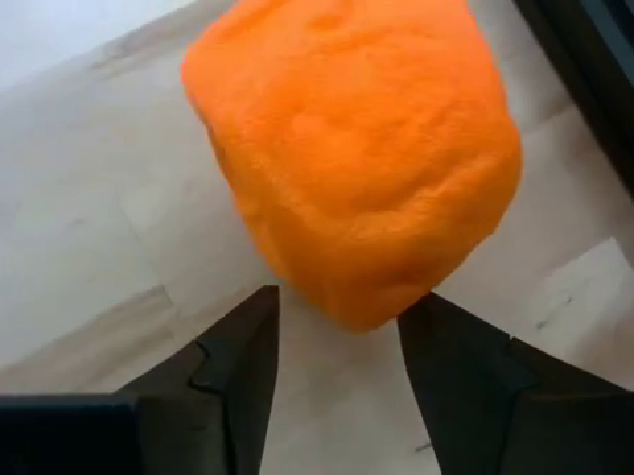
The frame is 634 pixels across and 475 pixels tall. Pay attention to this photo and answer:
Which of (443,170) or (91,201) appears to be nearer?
(443,170)

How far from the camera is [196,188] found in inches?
5.24

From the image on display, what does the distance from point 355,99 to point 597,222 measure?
116mm

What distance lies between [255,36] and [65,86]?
8.8 cm

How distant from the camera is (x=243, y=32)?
0.08 meters

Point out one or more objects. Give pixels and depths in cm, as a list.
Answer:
- wooden table (45, 264): 12.7 cm
- orange (349, 145): 7.0 cm

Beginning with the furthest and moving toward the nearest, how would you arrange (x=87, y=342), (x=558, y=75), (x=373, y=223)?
(x=558, y=75), (x=87, y=342), (x=373, y=223)

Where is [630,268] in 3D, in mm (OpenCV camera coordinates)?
(104, 10, 145)

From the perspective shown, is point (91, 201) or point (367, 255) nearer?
point (367, 255)

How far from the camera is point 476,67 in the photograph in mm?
72

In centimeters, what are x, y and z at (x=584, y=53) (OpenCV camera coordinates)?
(8.5, -5.9, 13.7)

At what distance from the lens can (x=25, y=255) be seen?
12.7 cm

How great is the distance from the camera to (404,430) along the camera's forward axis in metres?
0.13

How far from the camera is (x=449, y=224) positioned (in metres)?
0.07

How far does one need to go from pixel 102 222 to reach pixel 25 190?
0.03 meters

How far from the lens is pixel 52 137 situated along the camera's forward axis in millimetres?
130

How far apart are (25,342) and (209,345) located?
0.289 feet

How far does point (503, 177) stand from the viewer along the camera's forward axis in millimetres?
71
